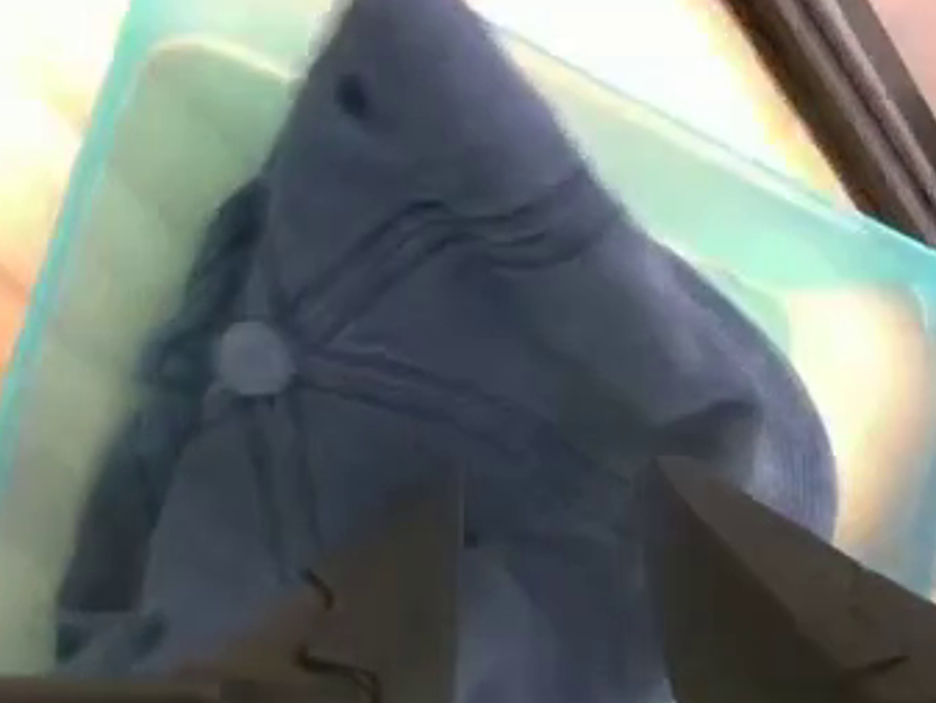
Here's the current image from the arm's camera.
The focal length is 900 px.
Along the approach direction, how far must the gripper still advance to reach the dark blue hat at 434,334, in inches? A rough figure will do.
Approximately 4 inches

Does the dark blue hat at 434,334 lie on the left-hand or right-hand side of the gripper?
Left

